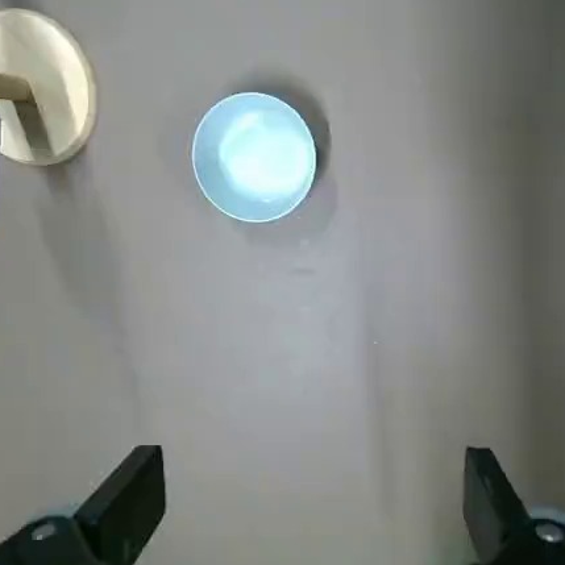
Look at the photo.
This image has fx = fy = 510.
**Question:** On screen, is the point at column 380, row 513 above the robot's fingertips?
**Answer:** No.

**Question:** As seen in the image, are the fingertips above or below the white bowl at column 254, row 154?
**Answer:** In the image, the fingertips are below the white bowl at column 254, row 154.

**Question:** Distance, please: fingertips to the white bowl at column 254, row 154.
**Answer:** Straight-line range from the fingertips to the white bowl at column 254, row 154: 0.417 m.

